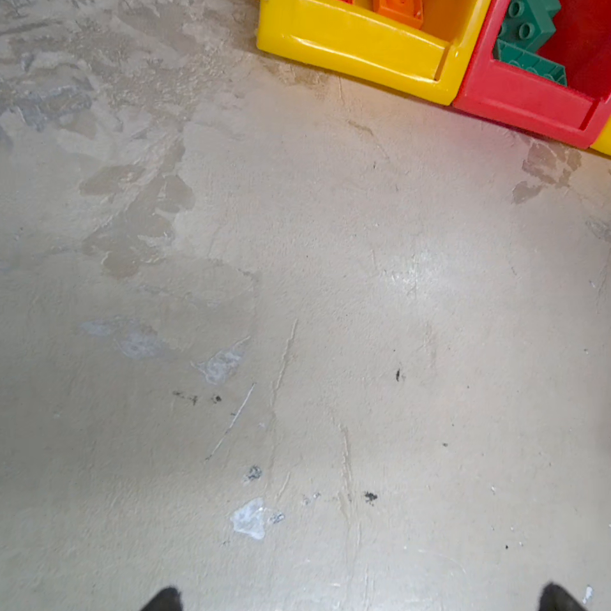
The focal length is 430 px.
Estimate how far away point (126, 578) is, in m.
0.180
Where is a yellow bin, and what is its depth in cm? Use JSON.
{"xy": [317, 30], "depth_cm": 22.2}
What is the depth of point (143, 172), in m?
0.211
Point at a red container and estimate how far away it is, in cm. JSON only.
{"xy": [598, 43], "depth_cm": 29.7}
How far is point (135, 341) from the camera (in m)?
0.197
